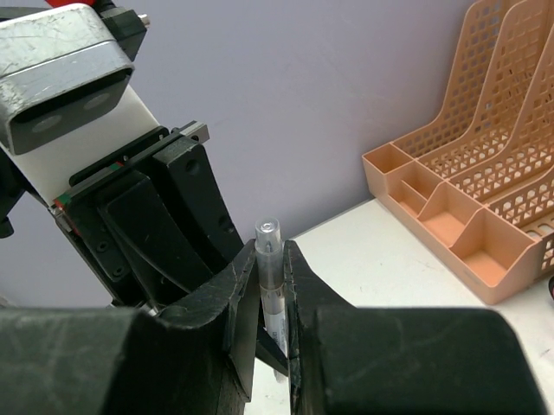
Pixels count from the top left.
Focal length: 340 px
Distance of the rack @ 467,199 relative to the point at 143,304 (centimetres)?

47.0 centimetres.

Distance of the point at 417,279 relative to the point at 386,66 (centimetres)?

37.4 centimetres.

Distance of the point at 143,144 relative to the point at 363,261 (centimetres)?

48.3 centimetres.

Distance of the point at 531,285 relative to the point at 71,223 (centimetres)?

53.6 centimetres.

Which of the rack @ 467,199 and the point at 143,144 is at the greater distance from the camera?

The rack @ 467,199.

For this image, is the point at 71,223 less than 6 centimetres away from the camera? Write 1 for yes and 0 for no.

0

